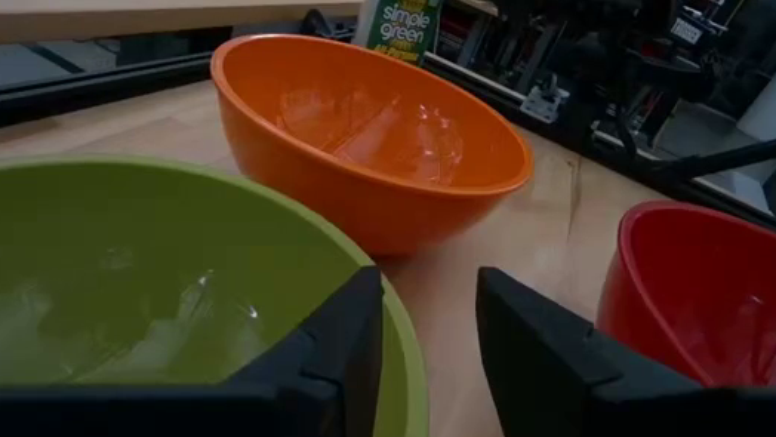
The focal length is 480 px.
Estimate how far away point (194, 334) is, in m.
0.220
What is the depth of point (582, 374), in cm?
6.2
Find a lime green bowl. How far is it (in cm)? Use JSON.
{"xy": [120, 270], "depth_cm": 21.1}
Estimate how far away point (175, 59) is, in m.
0.461
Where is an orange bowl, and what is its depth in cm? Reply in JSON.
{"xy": [354, 131], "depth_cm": 41.7}
